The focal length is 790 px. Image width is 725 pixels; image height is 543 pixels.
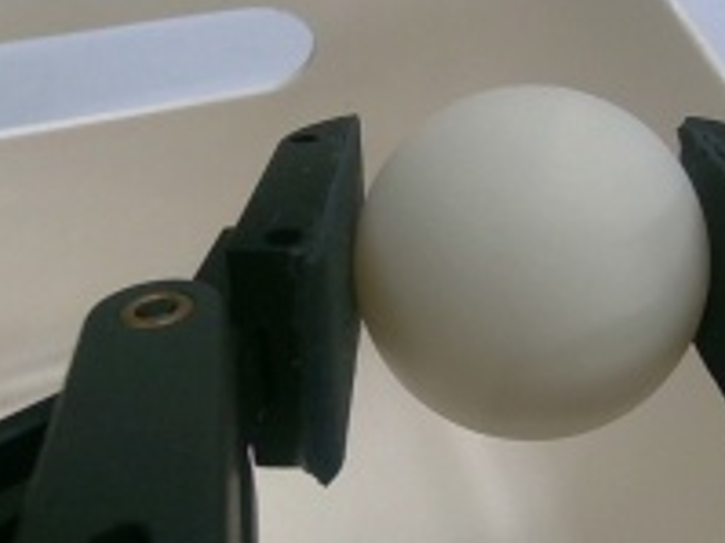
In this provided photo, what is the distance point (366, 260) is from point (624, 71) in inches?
2.73

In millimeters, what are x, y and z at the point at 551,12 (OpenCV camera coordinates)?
(37, -51, 151)

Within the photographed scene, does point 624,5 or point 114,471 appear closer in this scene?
point 114,471

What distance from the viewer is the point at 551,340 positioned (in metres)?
0.087

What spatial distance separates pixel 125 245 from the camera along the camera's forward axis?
220 mm

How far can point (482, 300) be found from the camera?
8.9 centimetres

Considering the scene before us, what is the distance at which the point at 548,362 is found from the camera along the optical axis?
0.088m

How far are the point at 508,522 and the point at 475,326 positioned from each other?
0.497ft

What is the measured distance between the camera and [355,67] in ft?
0.607

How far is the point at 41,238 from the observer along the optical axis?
8.35 inches

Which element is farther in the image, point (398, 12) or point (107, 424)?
point (398, 12)

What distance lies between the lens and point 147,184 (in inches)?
8.04

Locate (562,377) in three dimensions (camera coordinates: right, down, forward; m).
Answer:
(0.023, 0.012, 0.089)

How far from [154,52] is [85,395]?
0.260 m

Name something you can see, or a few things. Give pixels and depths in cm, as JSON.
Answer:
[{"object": "cream ball", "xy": [530, 260], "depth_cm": 8.7}]

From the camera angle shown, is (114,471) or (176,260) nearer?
(114,471)

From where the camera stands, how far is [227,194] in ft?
0.696

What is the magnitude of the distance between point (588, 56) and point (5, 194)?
0.138m
